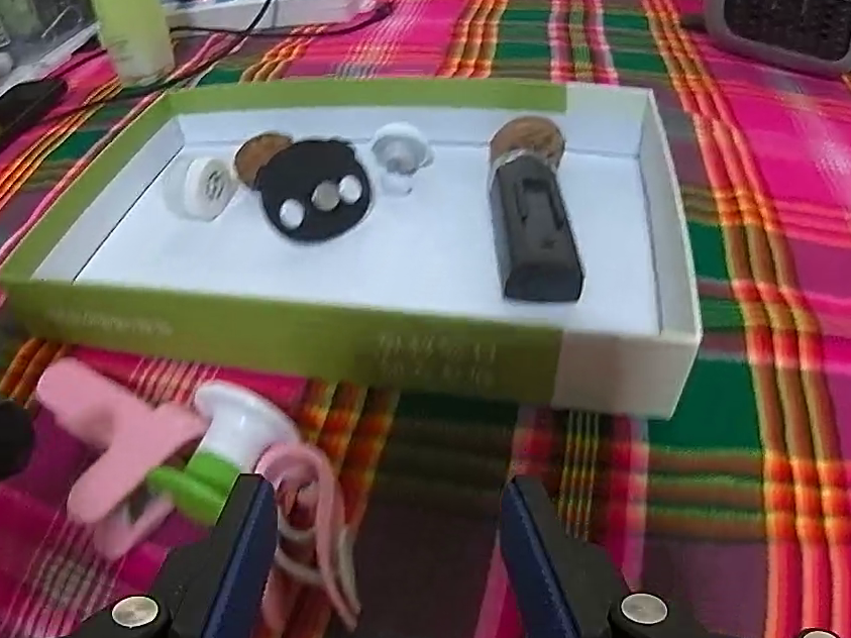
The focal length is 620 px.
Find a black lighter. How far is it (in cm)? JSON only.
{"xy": [540, 271], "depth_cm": 19.5}
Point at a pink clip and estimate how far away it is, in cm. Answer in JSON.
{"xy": [131, 434], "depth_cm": 16.5}
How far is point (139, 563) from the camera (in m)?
0.160
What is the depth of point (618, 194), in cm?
24.3
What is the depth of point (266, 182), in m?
0.230
